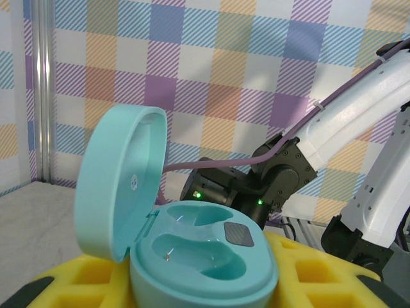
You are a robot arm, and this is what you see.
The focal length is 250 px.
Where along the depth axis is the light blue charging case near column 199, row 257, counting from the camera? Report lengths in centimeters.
7.8 centimeters.
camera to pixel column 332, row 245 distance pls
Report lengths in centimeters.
39.3 centimeters.
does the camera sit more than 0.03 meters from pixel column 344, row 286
Yes.
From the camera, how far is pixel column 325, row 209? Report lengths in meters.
0.710 meters.
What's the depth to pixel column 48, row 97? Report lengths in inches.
28.3 inches.
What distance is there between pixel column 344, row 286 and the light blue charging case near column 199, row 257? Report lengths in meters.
0.040 meters.
